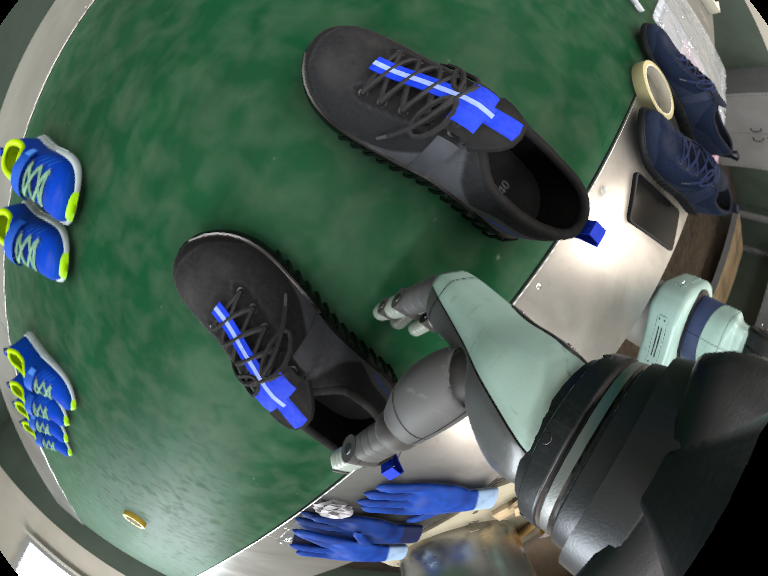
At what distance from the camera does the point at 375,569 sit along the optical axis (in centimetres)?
204.4

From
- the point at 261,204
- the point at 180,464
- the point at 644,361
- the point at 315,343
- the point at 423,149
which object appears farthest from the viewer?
the point at 644,361

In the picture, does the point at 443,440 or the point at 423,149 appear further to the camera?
the point at 443,440

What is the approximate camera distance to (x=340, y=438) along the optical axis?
23.2cm

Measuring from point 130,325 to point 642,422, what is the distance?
0.41m

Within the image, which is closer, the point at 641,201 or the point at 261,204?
the point at 261,204

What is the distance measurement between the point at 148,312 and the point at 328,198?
0.795 feet

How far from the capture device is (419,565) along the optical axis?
383 mm

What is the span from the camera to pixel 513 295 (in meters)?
0.28

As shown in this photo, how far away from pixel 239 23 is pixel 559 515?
1.254 feet

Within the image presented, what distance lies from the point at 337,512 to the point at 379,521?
84 millimetres

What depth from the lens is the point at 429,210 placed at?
24.1cm

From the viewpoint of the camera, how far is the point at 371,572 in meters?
2.02

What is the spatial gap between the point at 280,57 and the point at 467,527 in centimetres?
81.3

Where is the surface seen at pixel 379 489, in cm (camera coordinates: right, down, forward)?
(-0.7, 29.2, 33.5)

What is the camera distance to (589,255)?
27.0 cm

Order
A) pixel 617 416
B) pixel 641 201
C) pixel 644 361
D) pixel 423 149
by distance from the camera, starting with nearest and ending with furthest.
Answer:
pixel 617 416
pixel 423 149
pixel 641 201
pixel 644 361

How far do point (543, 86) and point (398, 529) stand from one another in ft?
2.23

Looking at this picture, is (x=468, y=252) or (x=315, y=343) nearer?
(x=315, y=343)

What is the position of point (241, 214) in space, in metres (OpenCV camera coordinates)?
(-0.128, -0.066, 0.224)

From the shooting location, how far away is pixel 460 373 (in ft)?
0.30

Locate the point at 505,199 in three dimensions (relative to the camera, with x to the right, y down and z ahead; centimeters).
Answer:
(7.9, -5.7, 16.4)

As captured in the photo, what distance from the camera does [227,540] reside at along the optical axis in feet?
1.34
